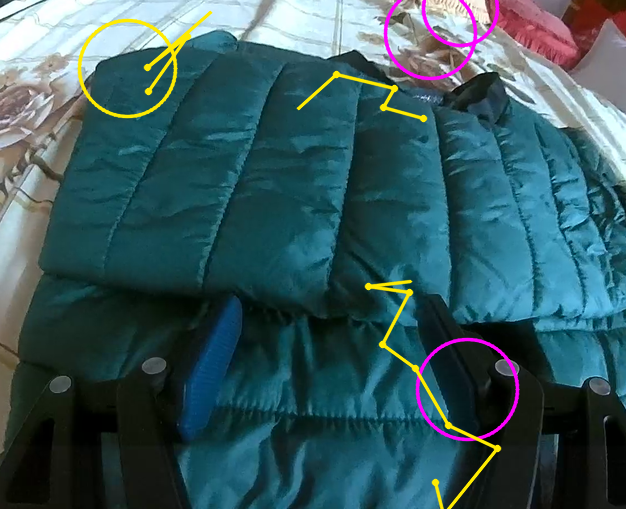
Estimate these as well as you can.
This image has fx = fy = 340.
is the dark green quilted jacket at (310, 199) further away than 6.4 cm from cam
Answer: yes
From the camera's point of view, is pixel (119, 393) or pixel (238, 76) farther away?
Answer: Probably pixel (238, 76).
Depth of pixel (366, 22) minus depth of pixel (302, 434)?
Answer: Around 27.8 cm deeper.
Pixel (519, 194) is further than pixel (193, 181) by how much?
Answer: Close to 2.3 cm.
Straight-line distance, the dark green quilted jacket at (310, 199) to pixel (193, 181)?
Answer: Close to 5.2 cm.
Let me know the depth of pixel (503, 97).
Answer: Close to 25.5 cm.
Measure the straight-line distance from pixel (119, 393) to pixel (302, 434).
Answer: roughly 6.9 cm
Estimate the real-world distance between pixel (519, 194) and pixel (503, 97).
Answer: They're about 15.7 cm apart.
